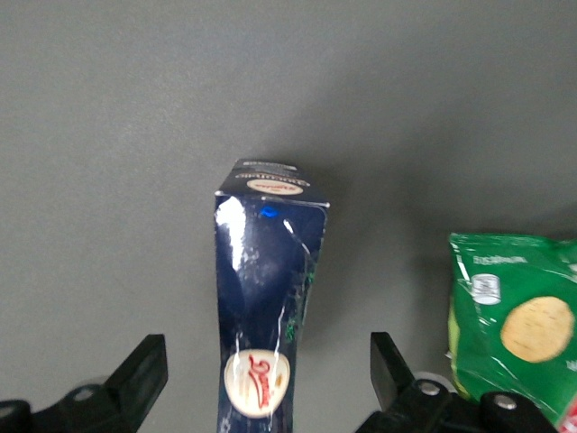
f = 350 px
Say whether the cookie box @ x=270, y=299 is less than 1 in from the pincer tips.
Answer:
No
